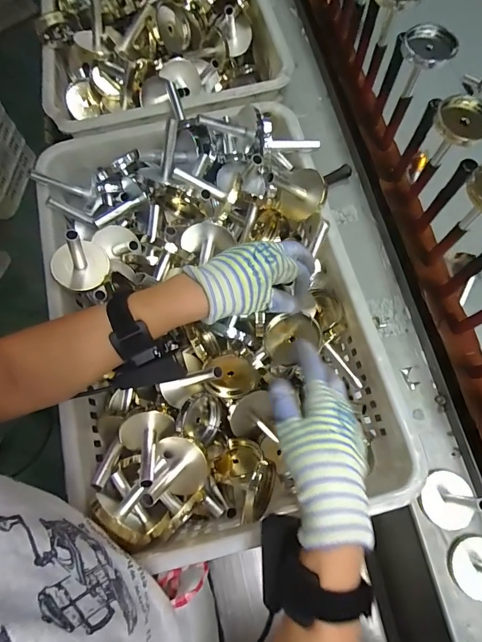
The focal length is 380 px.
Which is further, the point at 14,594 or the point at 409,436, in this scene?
the point at 409,436

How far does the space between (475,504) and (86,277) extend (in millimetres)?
507

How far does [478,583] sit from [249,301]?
0.418 metres

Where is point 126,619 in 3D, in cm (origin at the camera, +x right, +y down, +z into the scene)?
(-7.4, 19.2, 24.6)

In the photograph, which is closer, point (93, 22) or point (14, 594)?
point (14, 594)

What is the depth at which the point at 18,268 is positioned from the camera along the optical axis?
1.756 m

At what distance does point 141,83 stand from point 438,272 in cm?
51.8

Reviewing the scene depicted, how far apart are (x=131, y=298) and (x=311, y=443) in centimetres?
21.3

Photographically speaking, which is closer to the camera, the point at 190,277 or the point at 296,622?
the point at 296,622

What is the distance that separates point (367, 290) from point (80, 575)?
478mm

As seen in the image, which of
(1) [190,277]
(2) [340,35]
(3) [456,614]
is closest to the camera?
(1) [190,277]

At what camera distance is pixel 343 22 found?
0.695m

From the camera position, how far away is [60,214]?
502 mm

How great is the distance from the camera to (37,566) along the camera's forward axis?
0.226 meters

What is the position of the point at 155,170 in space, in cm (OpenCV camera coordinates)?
(-11.0, -19.3, 49.1)

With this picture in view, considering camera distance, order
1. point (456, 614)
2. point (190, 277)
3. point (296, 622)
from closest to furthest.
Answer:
point (296, 622) < point (190, 277) < point (456, 614)

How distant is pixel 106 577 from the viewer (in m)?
0.253

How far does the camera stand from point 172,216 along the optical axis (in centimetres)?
48.6

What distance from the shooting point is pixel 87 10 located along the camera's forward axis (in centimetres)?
61.3

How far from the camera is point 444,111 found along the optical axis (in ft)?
1.469

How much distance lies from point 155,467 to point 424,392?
359mm

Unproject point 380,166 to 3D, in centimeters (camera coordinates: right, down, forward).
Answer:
(23.2, -25.7, 63.7)

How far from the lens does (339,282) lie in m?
0.459
